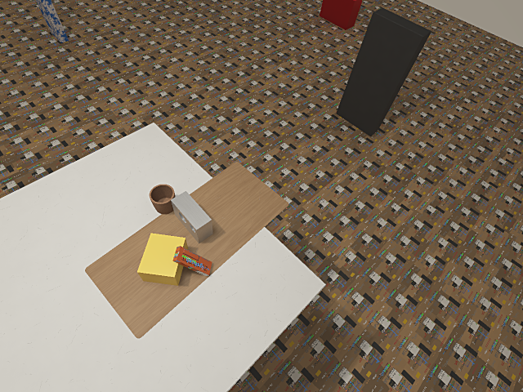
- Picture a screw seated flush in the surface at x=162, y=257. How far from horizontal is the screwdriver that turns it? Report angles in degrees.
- 90°
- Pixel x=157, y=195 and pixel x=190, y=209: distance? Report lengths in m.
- 0.16 m
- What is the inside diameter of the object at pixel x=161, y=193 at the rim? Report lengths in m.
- 0.07 m
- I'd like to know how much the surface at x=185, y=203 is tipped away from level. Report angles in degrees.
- 0°
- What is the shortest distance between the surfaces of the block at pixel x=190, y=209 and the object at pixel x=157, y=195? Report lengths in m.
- 0.01 m
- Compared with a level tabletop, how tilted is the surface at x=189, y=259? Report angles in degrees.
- 45°
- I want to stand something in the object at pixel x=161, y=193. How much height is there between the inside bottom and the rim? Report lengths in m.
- 0.06 m
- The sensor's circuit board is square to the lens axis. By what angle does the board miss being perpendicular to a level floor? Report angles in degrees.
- 55°
